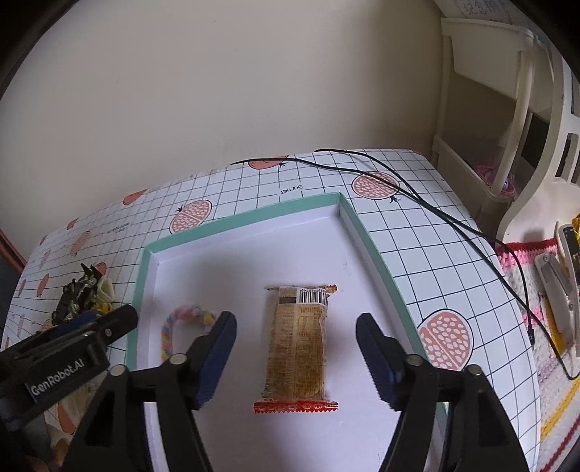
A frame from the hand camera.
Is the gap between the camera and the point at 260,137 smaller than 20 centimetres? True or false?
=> False.
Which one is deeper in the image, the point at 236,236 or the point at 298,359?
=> The point at 236,236.
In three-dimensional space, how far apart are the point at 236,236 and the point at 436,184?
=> Approx. 28.2 centimetres.
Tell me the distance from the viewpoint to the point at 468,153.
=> Approx. 35.1 centimetres.
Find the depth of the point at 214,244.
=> Approx. 23.7 centimetres.
